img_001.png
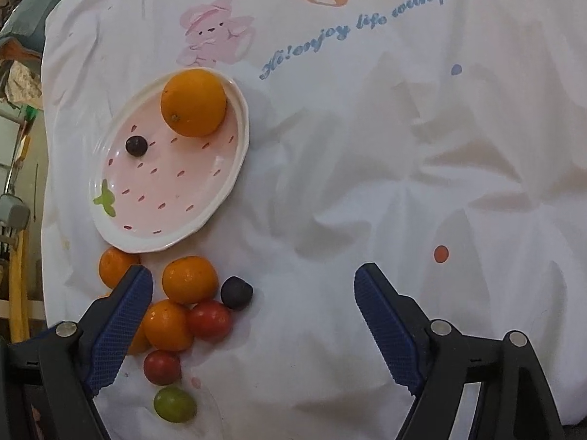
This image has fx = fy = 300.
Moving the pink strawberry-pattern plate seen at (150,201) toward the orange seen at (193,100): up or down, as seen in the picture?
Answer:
Up
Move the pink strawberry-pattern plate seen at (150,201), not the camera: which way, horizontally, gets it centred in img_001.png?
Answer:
Right
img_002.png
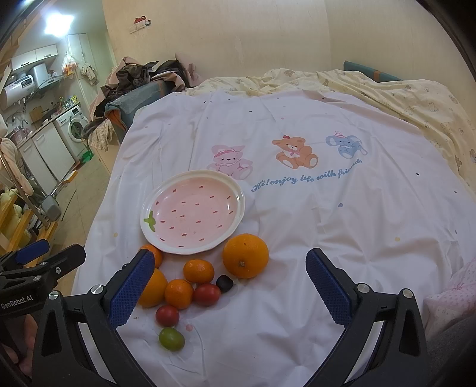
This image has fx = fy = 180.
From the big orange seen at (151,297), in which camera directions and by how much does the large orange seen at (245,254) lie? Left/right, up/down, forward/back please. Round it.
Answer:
12 cm right; 6 cm up; 3 cm forward
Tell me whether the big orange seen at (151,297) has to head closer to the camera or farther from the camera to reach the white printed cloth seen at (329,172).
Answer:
Farther
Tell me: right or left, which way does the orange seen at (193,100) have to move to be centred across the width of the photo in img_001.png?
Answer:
Right
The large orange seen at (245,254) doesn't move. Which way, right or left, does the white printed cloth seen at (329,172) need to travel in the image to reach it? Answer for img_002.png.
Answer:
Left
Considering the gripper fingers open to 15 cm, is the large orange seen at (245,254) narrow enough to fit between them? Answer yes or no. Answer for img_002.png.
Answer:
Yes
